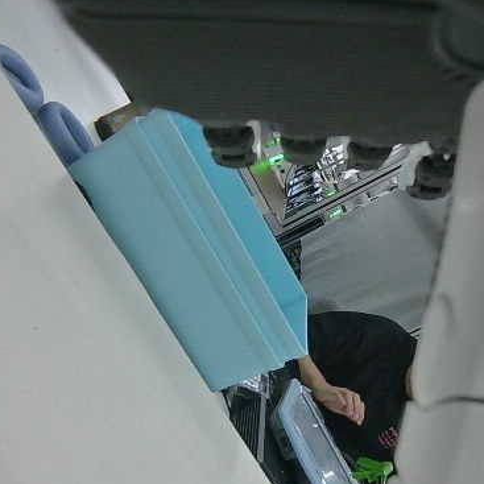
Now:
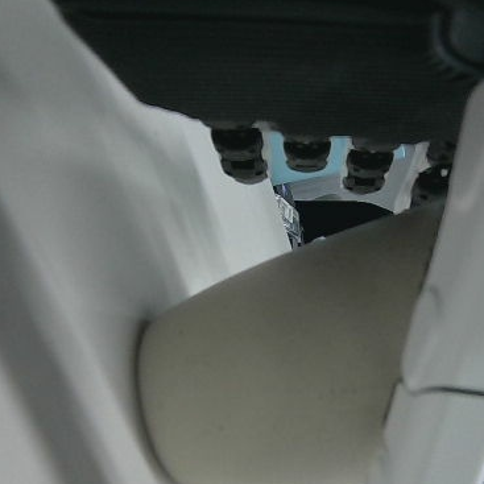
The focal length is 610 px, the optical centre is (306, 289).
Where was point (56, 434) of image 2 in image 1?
out of view
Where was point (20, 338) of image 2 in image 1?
out of view
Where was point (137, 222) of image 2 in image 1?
out of view
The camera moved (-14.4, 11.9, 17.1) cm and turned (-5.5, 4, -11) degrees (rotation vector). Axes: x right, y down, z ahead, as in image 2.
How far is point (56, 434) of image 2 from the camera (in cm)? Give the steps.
In image 1: out of view, so can't triangulate
Estimated depth ≈ 12.5 cm
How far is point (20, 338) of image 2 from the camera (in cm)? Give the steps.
In image 1: out of view, so can't triangulate
Estimated depth ≈ 12.1 cm
